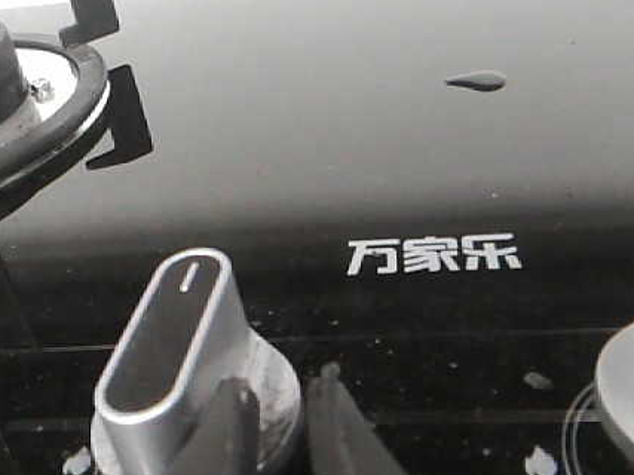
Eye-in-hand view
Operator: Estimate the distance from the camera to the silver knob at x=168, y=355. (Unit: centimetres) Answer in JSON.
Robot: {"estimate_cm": 12.6}
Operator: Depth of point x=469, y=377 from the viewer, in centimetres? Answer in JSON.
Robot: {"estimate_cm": 16.9}
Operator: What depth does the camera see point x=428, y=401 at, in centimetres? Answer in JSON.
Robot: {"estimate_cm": 16.4}
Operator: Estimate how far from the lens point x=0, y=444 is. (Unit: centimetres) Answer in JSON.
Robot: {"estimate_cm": 16.7}
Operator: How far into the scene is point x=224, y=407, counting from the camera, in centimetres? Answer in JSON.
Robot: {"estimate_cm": 7.2}
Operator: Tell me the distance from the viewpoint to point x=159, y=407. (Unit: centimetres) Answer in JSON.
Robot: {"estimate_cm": 11.8}
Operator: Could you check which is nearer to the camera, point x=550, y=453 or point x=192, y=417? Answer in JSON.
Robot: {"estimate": "point x=192, y=417"}
